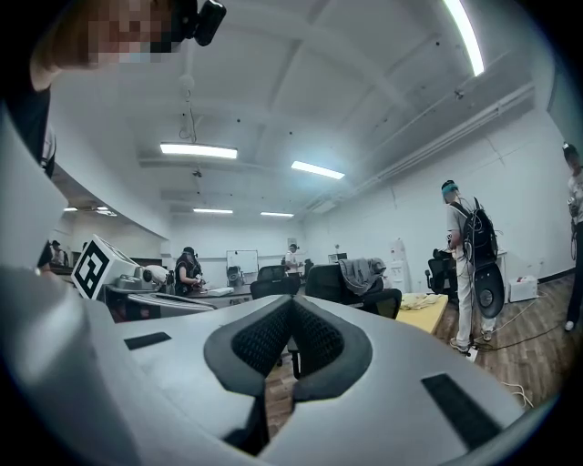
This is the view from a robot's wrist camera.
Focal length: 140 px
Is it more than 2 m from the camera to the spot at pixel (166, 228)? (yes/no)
Yes.
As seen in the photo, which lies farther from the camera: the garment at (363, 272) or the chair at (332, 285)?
The chair.
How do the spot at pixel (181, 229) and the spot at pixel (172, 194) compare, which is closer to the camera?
The spot at pixel (172, 194).
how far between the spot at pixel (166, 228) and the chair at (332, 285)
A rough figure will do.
About 6.0 m.
